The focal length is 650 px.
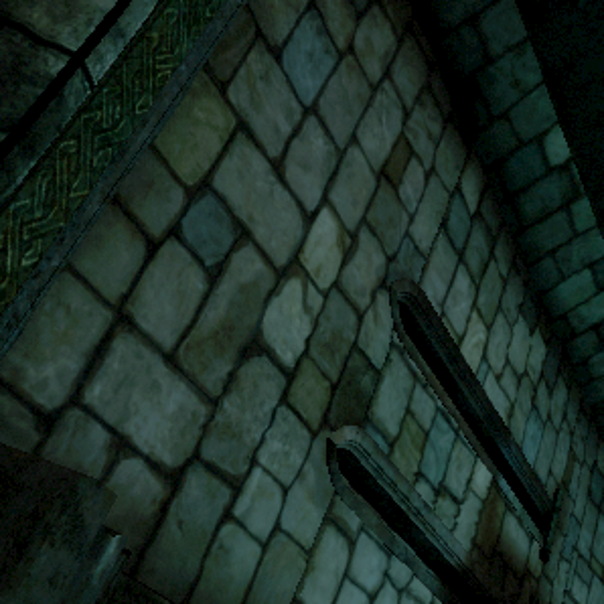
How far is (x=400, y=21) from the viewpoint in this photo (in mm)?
3849

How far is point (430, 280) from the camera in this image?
417 centimetres

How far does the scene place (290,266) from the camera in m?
3.07

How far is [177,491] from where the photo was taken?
251 cm

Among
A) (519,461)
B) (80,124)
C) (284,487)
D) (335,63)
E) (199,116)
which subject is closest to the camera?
(80,124)

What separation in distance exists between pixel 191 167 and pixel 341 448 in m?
1.79

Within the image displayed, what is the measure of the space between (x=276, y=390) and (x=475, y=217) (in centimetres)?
230

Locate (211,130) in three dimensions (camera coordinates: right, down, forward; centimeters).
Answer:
(-38, -71, 263)

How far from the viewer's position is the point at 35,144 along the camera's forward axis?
5.75 feet

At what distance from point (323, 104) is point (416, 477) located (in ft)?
7.31

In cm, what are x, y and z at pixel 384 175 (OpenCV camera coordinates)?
(42, -70, 375)

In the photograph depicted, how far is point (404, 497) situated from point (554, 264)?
7.97 feet

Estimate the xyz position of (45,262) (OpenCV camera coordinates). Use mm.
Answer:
(-786, -122, 1874)

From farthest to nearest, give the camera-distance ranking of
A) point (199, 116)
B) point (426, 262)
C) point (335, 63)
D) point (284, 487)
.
1. point (426, 262)
2. point (335, 63)
3. point (284, 487)
4. point (199, 116)

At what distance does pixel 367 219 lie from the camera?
11.8ft

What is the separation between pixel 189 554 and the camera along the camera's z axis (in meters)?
2.57

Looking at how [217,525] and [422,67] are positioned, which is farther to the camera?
[422,67]

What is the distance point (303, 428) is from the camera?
315 centimetres

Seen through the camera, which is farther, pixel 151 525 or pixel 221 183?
pixel 221 183

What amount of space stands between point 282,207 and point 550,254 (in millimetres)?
3043

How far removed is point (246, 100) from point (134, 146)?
0.72 meters

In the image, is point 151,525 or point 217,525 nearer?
point 151,525

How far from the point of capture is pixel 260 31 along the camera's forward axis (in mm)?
2874
